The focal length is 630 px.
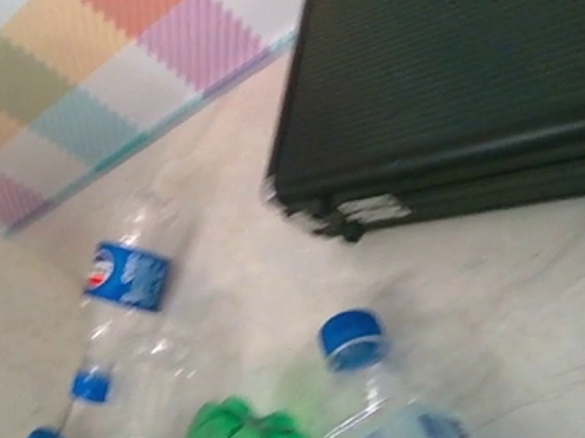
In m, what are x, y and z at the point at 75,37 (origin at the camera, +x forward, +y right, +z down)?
(0.559, -0.199, -0.167)

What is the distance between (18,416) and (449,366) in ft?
1.087

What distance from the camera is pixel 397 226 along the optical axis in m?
0.373

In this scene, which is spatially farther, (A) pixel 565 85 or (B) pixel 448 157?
(B) pixel 448 157

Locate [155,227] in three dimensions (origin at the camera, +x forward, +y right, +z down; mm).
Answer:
(471, -102, 6)

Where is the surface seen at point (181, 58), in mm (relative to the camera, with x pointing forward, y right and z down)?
(584, -106, -153)

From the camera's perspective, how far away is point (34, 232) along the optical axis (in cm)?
70.8

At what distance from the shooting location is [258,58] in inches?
22.96

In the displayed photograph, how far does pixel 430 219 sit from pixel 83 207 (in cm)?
42.7

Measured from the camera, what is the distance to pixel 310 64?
0.385 metres

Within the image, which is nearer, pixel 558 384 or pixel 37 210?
pixel 558 384

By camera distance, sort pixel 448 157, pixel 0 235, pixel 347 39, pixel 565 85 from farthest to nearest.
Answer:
pixel 0 235, pixel 347 39, pixel 448 157, pixel 565 85

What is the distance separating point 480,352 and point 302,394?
0.108 m

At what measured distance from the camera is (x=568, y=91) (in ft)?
0.851

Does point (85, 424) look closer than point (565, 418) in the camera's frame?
No

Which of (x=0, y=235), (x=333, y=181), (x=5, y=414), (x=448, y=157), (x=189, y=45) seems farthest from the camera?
(x=189, y=45)

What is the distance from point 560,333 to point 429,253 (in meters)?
0.084

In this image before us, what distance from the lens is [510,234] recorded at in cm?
32.4

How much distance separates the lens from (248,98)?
540mm

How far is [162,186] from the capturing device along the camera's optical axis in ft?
1.868

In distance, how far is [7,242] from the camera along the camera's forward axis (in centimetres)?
53.3

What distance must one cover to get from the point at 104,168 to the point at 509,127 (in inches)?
20.42
